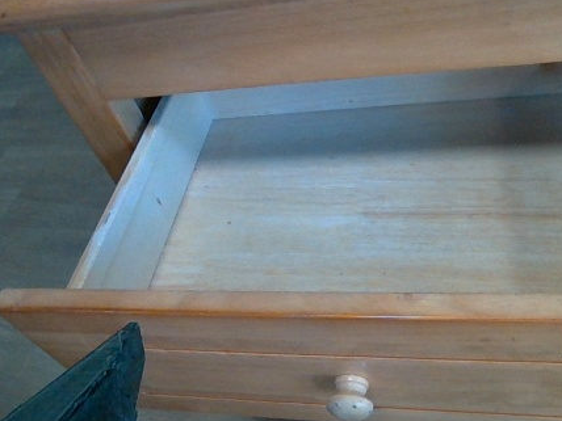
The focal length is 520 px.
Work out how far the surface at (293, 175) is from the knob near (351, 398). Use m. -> 0.223 meters
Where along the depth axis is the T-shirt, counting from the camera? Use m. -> I can't find the T-shirt in this picture.
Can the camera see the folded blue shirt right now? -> No
